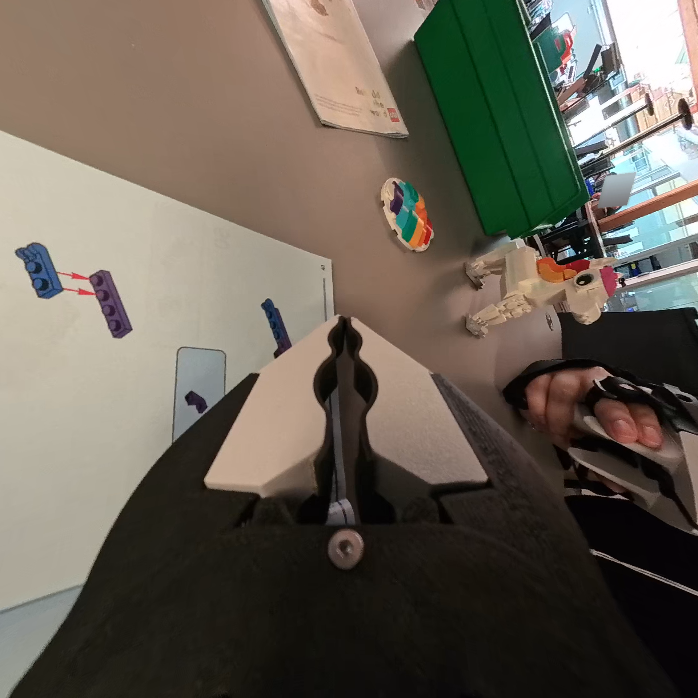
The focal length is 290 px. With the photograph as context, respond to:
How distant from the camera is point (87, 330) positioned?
89mm

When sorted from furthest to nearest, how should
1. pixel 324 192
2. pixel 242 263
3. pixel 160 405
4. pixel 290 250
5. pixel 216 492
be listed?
pixel 324 192
pixel 290 250
pixel 242 263
pixel 160 405
pixel 216 492

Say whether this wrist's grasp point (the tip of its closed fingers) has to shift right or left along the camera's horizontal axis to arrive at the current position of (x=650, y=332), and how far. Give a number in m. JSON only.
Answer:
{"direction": "right", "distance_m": 0.894}

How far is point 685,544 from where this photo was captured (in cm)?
31.0

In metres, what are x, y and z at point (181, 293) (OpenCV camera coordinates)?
(-0.063, -0.021, 0.110)

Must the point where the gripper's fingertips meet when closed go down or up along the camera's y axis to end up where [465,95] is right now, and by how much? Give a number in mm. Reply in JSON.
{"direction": "up", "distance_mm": 287}

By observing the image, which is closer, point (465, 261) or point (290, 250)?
point (290, 250)

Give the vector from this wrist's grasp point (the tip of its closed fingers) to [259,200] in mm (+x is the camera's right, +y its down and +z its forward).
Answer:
(-45, -59, -5)

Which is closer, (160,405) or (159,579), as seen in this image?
(159,579)

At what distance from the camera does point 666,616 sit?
282 mm

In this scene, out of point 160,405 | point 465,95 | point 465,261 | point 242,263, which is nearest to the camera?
point 160,405

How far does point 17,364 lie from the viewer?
78mm

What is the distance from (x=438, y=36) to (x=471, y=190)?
176mm

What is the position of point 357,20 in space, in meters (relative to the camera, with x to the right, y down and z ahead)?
(0.008, -0.293, 0.261)

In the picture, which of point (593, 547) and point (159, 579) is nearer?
point (159, 579)

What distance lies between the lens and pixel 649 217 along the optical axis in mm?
4838

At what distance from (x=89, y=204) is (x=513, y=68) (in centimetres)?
41.9

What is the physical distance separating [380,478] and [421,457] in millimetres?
11

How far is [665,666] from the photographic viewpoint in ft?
0.841

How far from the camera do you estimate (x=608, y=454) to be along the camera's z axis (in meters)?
0.218

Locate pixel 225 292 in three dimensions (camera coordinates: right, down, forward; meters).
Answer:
(-0.051, -0.024, 0.122)

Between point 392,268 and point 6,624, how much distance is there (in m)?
0.221

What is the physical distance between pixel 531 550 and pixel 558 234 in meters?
5.423

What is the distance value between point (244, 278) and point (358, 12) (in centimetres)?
32.7

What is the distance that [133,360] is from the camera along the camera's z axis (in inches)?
3.76

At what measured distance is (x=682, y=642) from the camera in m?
0.265

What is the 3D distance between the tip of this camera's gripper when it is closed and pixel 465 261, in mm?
226
